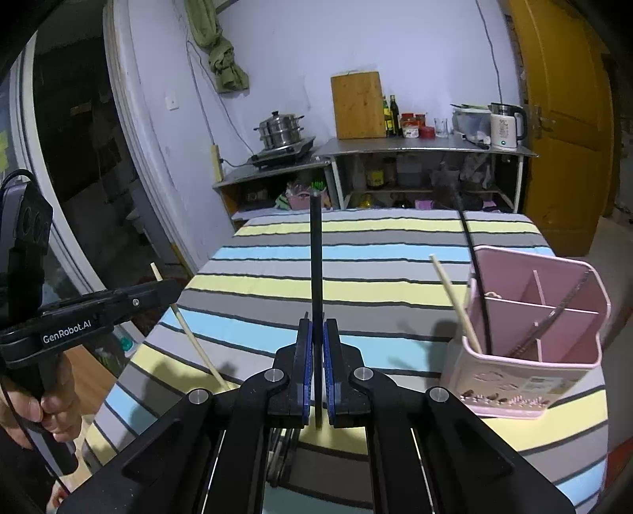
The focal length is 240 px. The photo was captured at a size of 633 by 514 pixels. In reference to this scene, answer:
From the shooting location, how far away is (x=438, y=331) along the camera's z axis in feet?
0.904

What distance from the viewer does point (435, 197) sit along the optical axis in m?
1.259

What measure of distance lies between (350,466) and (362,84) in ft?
5.365

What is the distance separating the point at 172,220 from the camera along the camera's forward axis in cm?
119.0

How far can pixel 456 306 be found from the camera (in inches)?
5.56

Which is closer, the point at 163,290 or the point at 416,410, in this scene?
the point at 416,410

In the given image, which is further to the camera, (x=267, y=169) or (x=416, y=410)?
(x=267, y=169)

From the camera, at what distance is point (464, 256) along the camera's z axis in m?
0.372

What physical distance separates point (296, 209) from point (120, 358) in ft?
4.042

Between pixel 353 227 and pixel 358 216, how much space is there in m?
0.057

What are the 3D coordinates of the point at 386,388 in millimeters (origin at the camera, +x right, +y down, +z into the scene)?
(24, 41, 71)

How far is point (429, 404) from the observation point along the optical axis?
6.1 cm

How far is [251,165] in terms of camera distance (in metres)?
1.458

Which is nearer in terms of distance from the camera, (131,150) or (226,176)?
(131,150)

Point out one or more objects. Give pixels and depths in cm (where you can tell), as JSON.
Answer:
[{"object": "pink divided utensil holder", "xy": [530, 340]}, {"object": "black chopstick", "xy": [476, 269], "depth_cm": 15.1}, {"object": "wooden chopstick", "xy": [455, 305], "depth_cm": 14.1}]

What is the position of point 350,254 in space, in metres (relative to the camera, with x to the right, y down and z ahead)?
(0.066, -0.021, 0.449)

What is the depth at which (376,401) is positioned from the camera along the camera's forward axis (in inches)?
2.58

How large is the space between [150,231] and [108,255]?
1.497 m
